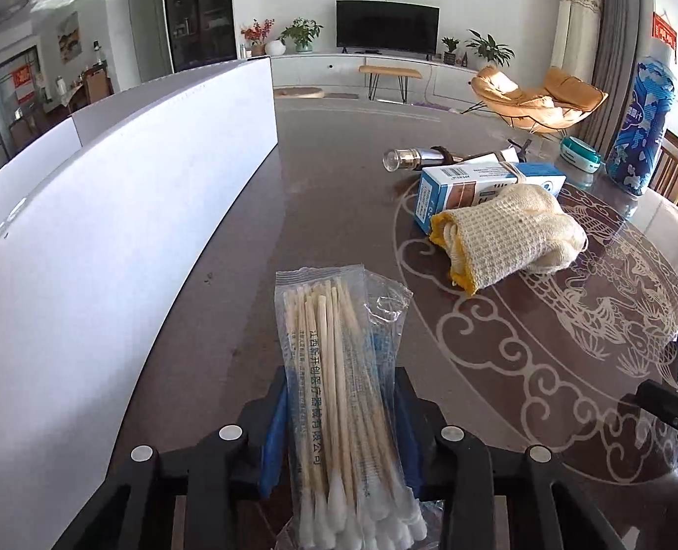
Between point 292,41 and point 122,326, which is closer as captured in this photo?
point 122,326

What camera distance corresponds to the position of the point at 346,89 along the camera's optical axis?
7.761 feet

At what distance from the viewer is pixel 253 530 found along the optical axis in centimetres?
8.2

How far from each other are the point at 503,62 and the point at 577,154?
2547 mm

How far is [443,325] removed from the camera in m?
0.149

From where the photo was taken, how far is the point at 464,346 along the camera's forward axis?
0.461ft

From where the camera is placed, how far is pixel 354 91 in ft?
7.747

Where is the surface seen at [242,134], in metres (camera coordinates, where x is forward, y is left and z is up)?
(0.222, 0.078, 0.116)

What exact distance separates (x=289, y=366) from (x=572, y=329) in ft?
0.546

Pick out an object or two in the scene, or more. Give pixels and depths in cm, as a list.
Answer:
- white container (99, 233): 9.5 cm

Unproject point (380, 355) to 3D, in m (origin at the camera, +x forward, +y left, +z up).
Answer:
(0.114, -0.016, -0.031)

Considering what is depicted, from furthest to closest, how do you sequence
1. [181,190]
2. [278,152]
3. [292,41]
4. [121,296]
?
[292,41]
[278,152]
[181,190]
[121,296]

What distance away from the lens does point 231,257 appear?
185 millimetres

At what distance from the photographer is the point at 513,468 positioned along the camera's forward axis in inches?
2.28

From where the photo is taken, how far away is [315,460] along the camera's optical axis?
0.089 m

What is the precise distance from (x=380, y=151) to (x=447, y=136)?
0.376 ft

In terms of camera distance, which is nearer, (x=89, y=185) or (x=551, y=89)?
(x=89, y=185)

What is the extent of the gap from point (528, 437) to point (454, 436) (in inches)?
2.82
